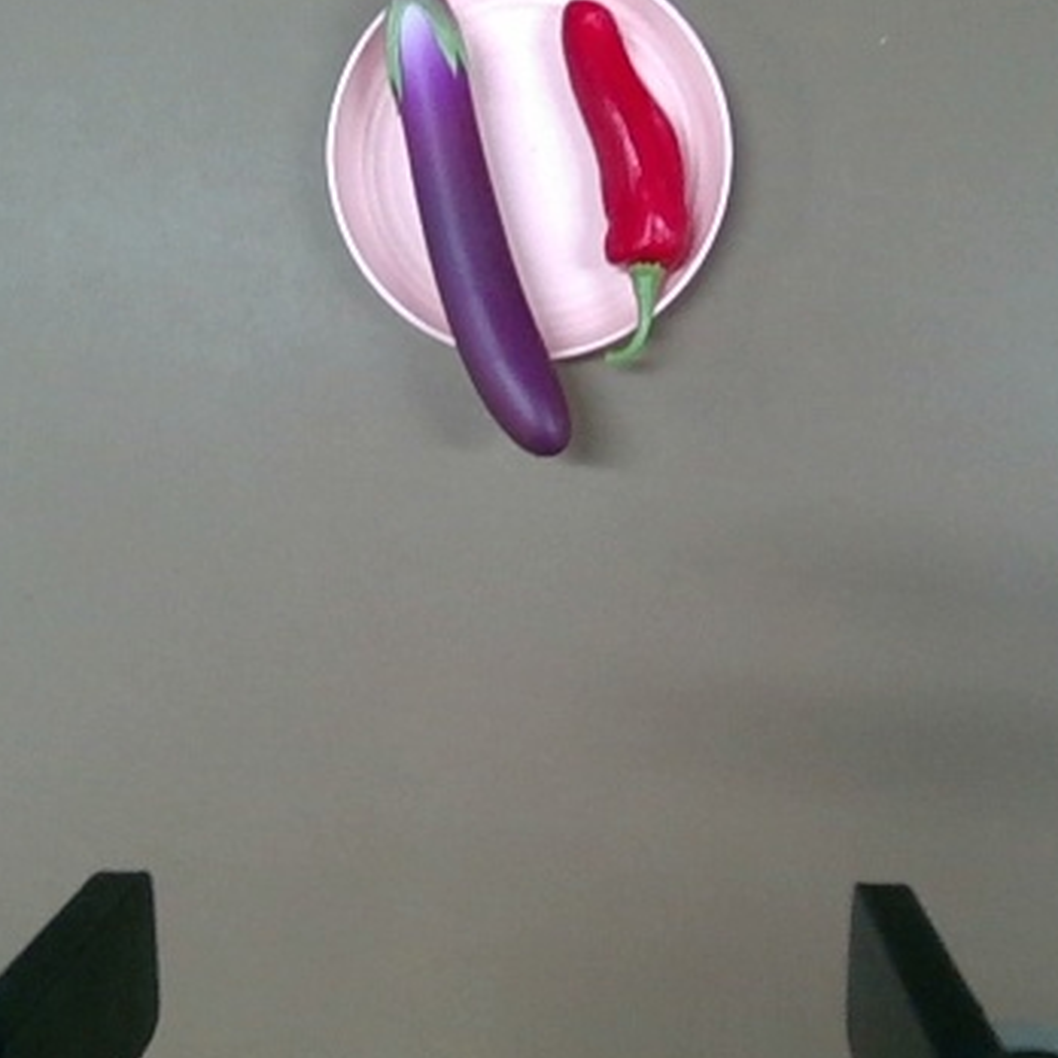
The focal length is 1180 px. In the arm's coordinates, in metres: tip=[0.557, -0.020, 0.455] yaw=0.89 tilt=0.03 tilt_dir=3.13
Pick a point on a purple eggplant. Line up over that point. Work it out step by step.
Purple eggplant: at (472, 220)
Where the gripper would land: (577, 568)
Offset right in the image ≈ -0.043 m
Offset up in the image ≈ 0.171 m
Image right, in the arm's axes = (cos(yaw), sin(yaw)) = (cos(0.89), sin(0.89)) = (0.629, 0.777)
Image up, in the arm's axes = (-sin(yaw), cos(yaw)) = (-0.777, 0.629)
Move = offset right × image right + offset up × image up = -0.043 × (0.629, 0.777) + 0.171 × (-0.777, 0.629) = (-0.160, 0.074) m
New position = tip + move = (0.557, -0.020) + (-0.160, 0.074) = (0.397, 0.054) m
Length of the move = √((-0.160)² + 0.074²) = 0.176 m
Lined up to begin with (within 0.02 m)? 0.176 ≥ 0.02, so no
